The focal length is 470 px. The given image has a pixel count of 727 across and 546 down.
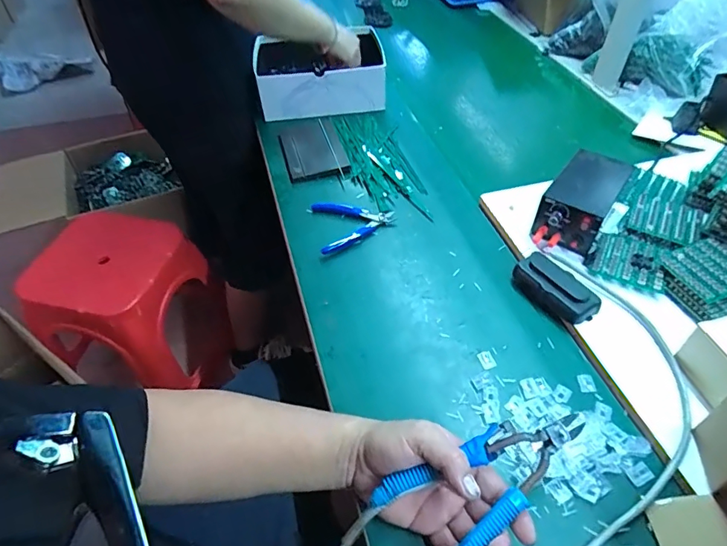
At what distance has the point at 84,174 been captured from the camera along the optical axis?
4.504ft

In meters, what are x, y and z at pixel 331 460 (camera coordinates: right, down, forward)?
(-0.029, 0.171, 0.426)

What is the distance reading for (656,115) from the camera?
2.954 feet

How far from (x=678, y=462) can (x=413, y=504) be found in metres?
0.26

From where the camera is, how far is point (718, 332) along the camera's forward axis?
0.47m

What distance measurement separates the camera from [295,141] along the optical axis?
0.90 metres

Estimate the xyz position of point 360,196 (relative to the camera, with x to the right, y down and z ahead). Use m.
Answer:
(-0.005, -0.124, 0.759)

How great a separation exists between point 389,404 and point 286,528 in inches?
7.29

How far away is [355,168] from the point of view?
2.582 ft

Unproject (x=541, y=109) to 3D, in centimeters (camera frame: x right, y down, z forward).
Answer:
(42.6, -39.0, 111.9)

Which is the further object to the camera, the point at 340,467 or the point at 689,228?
the point at 689,228

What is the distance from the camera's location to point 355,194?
2.489 feet

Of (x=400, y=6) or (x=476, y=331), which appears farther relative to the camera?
(x=400, y=6)

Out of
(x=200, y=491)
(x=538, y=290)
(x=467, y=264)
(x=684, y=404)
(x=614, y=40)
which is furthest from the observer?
(x=614, y=40)

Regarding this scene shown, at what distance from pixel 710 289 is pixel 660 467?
236mm

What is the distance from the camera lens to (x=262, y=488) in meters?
0.43

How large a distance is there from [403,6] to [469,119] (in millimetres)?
734

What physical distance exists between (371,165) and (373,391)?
41.3cm

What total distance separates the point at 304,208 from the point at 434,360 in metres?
0.33

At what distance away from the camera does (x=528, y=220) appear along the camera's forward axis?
68.5cm

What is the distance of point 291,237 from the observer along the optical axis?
2.271ft

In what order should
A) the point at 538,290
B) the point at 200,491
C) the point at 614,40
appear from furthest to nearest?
the point at 614,40 > the point at 538,290 > the point at 200,491

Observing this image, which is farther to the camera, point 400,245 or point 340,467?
point 400,245
